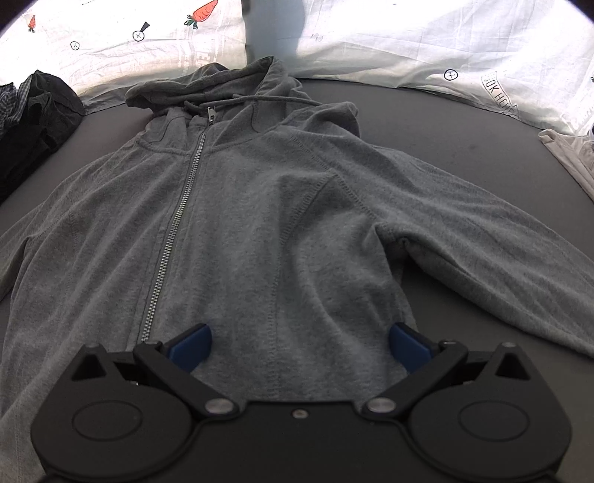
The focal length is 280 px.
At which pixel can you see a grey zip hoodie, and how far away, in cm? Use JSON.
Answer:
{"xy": [260, 208], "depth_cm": 18.0}

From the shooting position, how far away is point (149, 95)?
28.9 cm

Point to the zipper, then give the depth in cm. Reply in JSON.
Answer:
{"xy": [174, 230], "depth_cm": 19.2}

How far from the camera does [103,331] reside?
137mm

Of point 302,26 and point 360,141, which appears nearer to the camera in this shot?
point 360,141

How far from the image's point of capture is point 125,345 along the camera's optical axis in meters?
0.14

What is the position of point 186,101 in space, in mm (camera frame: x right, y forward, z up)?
(-152, 297, 206)

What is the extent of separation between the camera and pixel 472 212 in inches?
8.18

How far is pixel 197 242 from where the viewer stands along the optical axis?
0.18 metres

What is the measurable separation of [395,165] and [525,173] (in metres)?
0.22

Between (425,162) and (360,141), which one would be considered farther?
(425,162)

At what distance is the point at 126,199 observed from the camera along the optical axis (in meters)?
0.21

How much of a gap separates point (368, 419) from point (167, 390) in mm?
51

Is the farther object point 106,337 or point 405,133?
point 405,133

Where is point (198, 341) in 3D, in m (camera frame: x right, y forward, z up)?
(-0.047, 0.113, -0.037)

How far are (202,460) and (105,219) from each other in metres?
0.23

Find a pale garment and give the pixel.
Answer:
(571, 156)

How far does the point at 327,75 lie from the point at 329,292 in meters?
0.40

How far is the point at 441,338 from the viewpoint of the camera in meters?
0.15

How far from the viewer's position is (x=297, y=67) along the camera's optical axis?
0.39 metres
